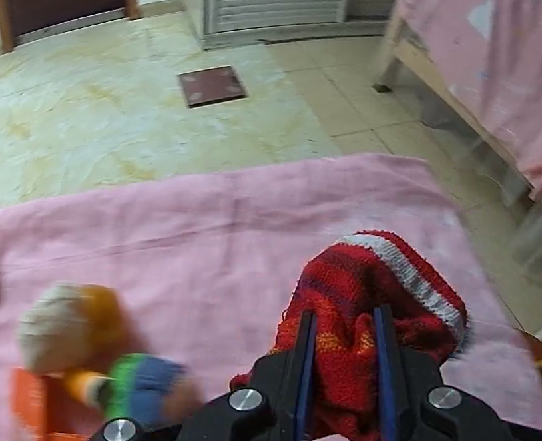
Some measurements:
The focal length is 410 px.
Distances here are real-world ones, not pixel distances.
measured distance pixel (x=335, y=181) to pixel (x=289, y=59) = 175.5 centimeters
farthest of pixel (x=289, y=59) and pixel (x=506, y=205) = Pixel (x=289, y=59)
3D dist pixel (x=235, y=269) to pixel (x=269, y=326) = 4.5 centimeters
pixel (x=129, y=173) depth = 136.7 centimeters
